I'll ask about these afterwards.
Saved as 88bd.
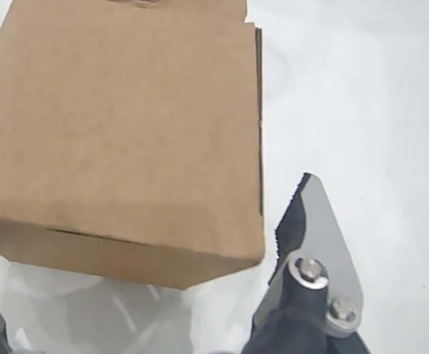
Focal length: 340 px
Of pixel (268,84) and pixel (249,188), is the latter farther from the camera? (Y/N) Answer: N
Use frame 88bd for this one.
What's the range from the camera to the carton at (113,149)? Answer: 85mm
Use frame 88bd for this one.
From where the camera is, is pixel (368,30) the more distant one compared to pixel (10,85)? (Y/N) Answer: Y
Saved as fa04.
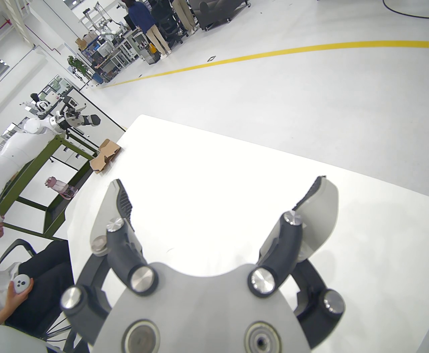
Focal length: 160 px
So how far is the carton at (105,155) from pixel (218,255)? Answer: 659mm
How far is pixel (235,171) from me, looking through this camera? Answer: 358mm
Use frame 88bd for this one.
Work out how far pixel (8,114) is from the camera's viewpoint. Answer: 80mm
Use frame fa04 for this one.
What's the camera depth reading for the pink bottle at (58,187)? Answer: 972mm
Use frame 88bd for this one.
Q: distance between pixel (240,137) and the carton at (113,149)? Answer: 37mm
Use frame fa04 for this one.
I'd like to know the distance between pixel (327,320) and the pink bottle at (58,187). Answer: 1384mm
